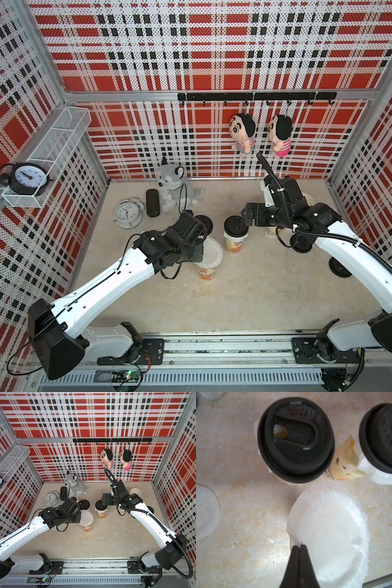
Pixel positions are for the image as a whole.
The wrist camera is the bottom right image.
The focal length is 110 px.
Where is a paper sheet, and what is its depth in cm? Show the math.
Location: (328, 527)
Endpoints: (288, 534), (369, 534)
Apparent span = 369 - 288 = 81 px
True span: about 7.4 cm
Distance from the camera = focal length * true span / apparent span = 110 * 7.4 / 81 = 10.0 cm
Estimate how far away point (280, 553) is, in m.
0.272
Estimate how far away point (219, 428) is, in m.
0.273
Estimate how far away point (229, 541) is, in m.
0.255
